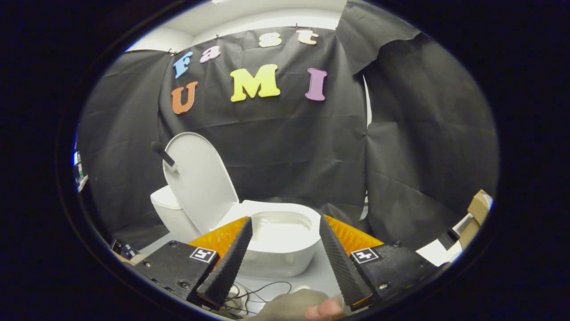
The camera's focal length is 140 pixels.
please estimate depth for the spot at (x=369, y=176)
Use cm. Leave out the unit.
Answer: 94.1
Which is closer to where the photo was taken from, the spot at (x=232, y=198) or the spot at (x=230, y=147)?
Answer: spot at (x=232, y=198)
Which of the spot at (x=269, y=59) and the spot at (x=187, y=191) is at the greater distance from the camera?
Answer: spot at (x=269, y=59)
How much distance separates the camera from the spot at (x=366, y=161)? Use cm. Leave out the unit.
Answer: 96.8
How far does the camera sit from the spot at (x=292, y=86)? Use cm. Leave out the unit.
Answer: 95.7
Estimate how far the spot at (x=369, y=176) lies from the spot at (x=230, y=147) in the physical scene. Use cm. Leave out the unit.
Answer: 112.1
